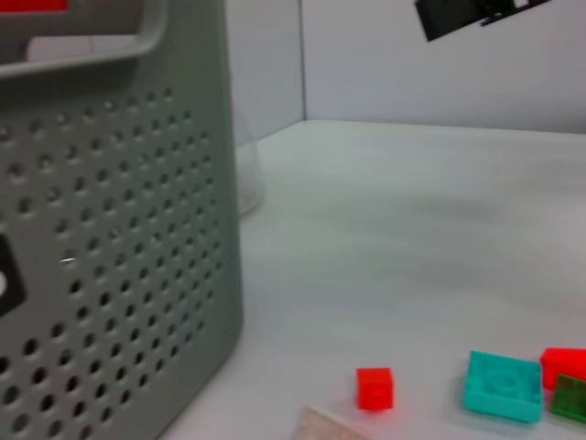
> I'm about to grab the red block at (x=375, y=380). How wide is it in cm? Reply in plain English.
My estimate is 1.6 cm.
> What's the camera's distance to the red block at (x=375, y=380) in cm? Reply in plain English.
Approximately 24.7 cm.
